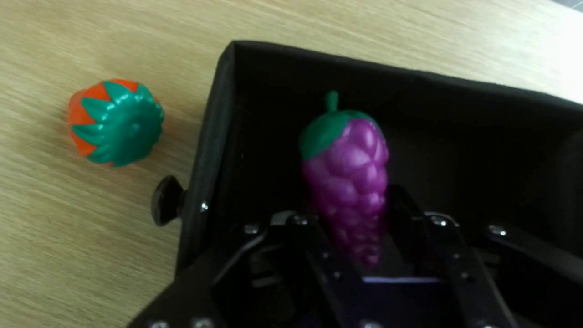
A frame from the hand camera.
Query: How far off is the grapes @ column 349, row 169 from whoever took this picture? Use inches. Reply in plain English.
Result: In camera coordinates, the grapes @ column 349, row 169 has a depth of 6in.
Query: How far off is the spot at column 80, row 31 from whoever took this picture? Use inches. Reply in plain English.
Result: In camera coordinates, the spot at column 80, row 31 has a depth of 8in.
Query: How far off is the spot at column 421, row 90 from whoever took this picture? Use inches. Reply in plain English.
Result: In camera coordinates, the spot at column 421, row 90 has a depth of 6in.
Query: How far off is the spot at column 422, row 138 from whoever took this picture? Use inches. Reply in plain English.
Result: In camera coordinates, the spot at column 422, row 138 has a depth of 8in.
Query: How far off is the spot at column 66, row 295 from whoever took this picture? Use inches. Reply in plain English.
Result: In camera coordinates, the spot at column 66, row 295 has a depth of 7in.
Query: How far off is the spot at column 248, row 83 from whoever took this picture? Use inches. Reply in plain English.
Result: In camera coordinates, the spot at column 248, row 83 has a depth of 7in.
